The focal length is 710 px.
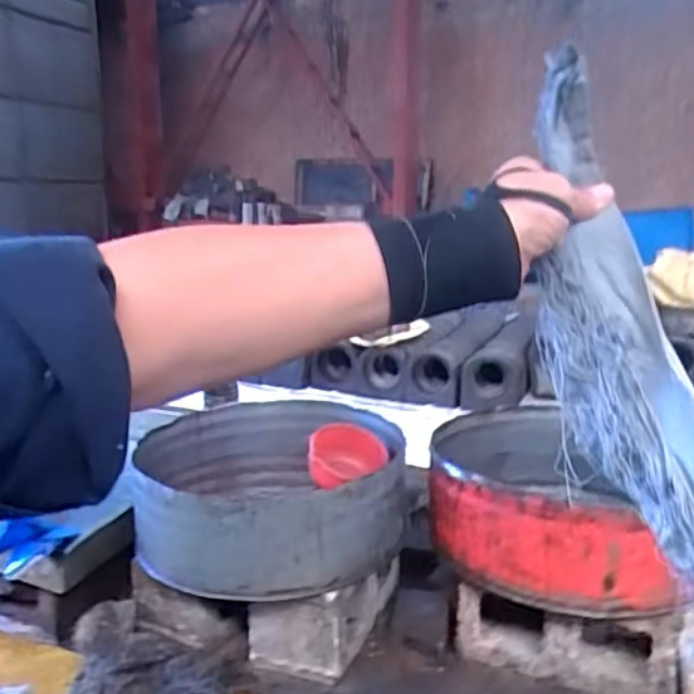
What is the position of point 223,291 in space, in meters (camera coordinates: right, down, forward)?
(-0.062, -0.028, 0.357)

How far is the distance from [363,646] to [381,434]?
1.589 ft

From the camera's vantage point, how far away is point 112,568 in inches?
59.15

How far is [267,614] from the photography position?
4.293 ft

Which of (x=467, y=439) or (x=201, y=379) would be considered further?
(x=467, y=439)

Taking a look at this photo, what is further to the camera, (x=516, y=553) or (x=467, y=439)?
(x=467, y=439)

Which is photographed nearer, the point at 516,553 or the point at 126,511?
the point at 516,553

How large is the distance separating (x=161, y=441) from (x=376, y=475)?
665mm

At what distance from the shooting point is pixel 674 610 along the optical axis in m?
1.154

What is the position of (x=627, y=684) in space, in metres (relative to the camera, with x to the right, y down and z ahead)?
(0.492, 0.591, 1.246)

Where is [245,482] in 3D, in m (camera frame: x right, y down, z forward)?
(-0.250, 0.334, 1.756)

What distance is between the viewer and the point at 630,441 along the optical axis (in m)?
0.422

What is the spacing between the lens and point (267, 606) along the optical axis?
1301 mm

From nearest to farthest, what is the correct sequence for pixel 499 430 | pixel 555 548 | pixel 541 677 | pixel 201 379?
pixel 201 379
pixel 555 548
pixel 541 677
pixel 499 430

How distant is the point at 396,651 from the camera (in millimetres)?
1361

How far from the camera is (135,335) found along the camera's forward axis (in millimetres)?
353

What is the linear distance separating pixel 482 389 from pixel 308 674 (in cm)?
175.4

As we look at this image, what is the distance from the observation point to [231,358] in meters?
0.371

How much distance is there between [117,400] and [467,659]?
1.231 m

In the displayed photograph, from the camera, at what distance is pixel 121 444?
1.065 feet

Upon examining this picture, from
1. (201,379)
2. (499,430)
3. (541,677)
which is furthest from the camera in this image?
(499,430)

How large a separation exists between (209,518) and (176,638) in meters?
0.313

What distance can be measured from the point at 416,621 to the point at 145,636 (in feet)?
1.774
